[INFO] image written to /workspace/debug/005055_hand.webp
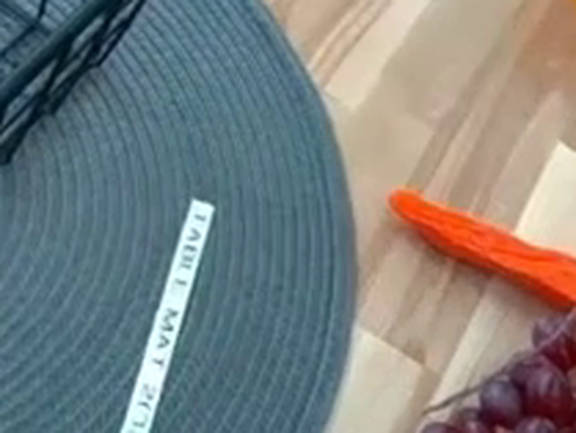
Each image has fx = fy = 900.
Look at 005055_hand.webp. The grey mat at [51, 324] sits thirty-two centimetres from the camera.
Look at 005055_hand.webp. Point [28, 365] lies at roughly thirty-one centimetres from the camera.
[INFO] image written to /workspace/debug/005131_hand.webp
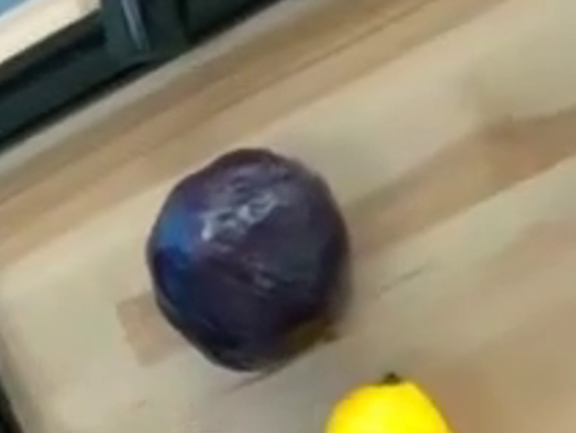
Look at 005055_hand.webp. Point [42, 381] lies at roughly thirty-one centimetres from the camera.
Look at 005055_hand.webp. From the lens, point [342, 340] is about thirty-five centimetres away.
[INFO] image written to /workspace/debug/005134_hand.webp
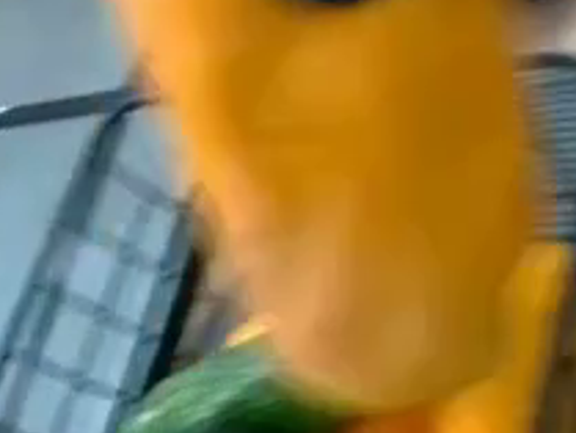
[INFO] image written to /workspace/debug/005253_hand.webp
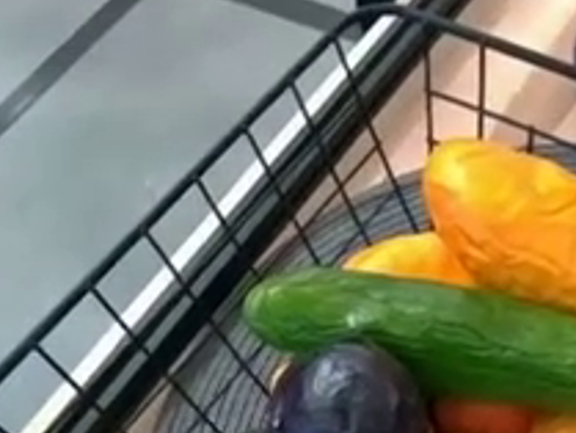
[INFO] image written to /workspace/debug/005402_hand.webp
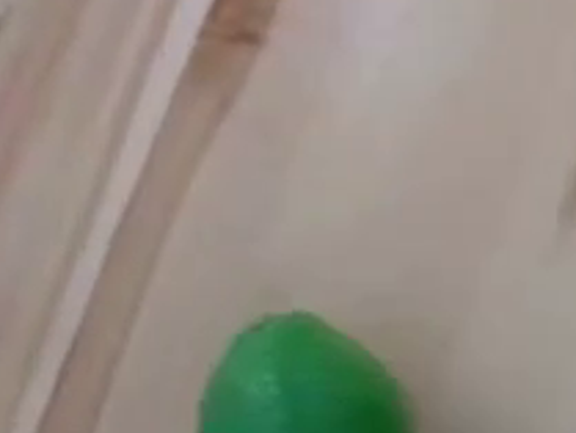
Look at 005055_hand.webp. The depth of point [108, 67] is thirty-eight centimetres.
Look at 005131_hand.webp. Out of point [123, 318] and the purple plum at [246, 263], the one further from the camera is point [123, 318].
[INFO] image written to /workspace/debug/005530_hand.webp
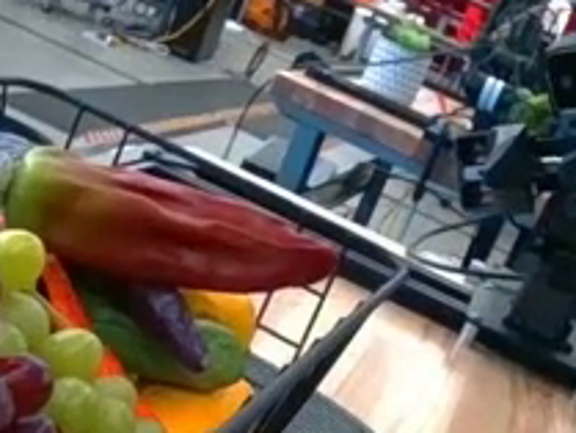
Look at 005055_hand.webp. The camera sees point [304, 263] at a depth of thirty-six centimetres.
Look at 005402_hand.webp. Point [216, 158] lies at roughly twenty-three centimetres from the camera.
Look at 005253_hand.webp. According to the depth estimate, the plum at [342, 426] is thirty centimetres from the camera.
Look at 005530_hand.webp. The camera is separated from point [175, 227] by thirty-five centimetres.
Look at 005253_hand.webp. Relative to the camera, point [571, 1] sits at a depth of fifty-four centimetres.
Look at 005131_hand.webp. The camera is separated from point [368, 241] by thirty-one centimetres.
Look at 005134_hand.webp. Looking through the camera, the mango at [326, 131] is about fifteen centimetres away.
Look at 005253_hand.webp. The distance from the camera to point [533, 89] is fifty centimetres.
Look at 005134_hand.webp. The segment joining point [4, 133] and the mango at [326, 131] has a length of two hundred fifty-one centimetres.
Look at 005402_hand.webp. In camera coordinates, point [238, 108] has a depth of twenty-three centimetres.
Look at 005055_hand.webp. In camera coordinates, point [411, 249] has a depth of thirty-eight centimetres.
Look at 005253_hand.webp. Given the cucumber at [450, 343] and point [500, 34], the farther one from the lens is point [500, 34].
